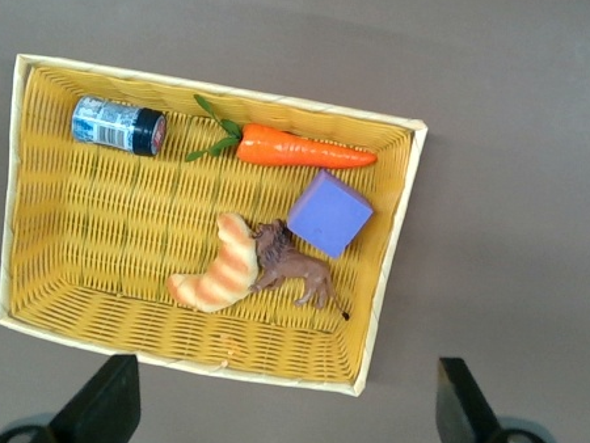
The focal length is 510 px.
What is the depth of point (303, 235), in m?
0.503
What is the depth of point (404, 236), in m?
0.566
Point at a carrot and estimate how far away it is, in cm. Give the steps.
Location: (261, 143)
Endpoints: (228, 133), (375, 159)
Size in the image = sqrt((375 - 228)**2 + (159 - 133)**2) = 149 px
True size ~ 15.6 cm
Depth = focal length * true size / size in the image = 510 * 15.6 / 149 = 53.4 cm
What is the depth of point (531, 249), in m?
0.570
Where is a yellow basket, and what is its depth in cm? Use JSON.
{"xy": [104, 220], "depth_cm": 56.0}
